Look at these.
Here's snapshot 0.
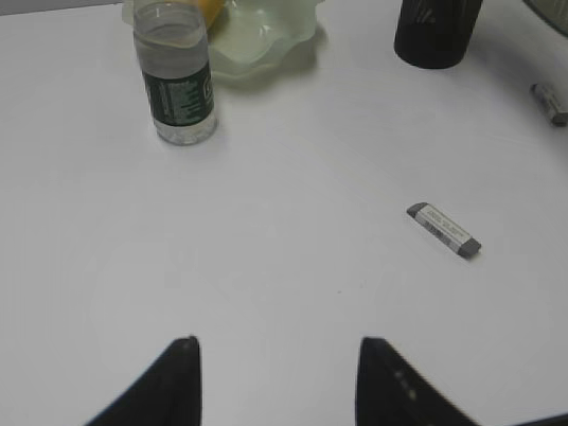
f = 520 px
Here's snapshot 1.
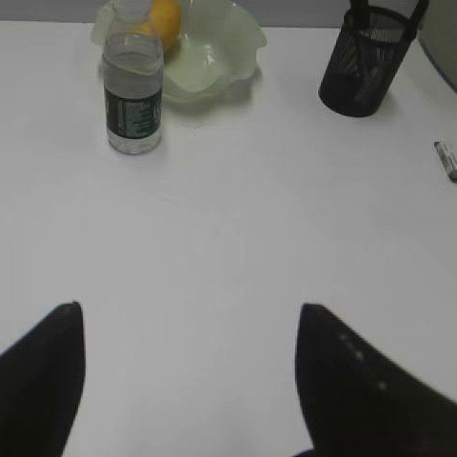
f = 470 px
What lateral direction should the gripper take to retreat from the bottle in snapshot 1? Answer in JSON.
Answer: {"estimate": "right"}
